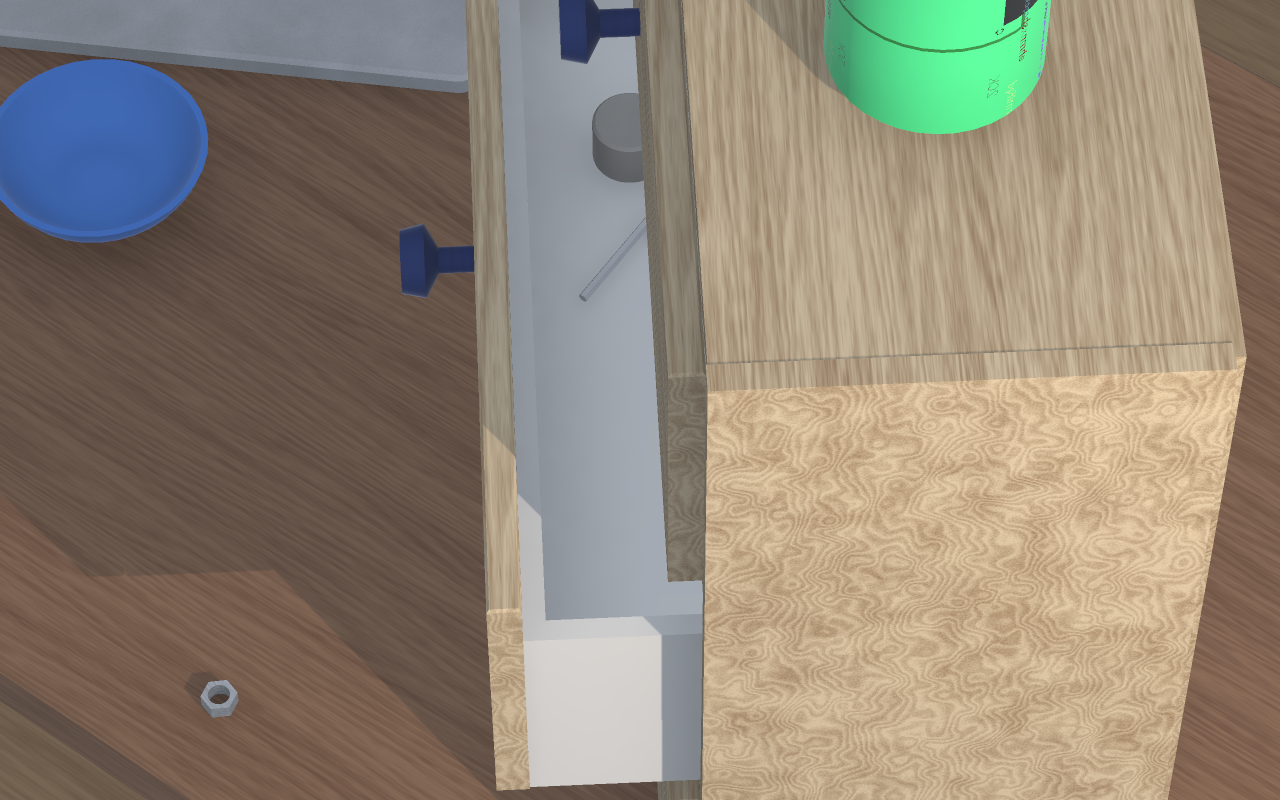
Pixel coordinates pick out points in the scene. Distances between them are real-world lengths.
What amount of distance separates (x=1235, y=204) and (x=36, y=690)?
55.5 centimetres

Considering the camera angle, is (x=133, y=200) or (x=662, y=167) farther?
(x=133, y=200)

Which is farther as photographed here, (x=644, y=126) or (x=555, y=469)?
(x=555, y=469)

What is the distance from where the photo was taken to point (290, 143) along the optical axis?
2.038 meters

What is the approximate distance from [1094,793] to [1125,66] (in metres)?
0.290

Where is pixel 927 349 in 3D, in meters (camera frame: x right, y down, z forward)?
(0.090, -0.016, 1.466)

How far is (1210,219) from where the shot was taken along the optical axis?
1.494 m

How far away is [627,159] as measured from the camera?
1.825 meters

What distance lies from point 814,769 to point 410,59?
0.511m

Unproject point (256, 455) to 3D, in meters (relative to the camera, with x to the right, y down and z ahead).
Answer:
(-0.159, 0.023, 1.945)

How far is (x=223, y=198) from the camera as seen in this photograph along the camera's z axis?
202.1 cm

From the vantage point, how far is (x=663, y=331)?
1.506 m

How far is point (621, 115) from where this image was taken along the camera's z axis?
1.830 metres

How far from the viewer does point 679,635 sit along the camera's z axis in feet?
5.274

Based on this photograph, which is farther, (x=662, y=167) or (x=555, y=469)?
(x=555, y=469)

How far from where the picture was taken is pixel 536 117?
1.858m

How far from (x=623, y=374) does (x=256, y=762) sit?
225 mm

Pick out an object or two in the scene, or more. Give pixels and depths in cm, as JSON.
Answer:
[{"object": "cylinder", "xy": [618, 138], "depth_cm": 182.4}]
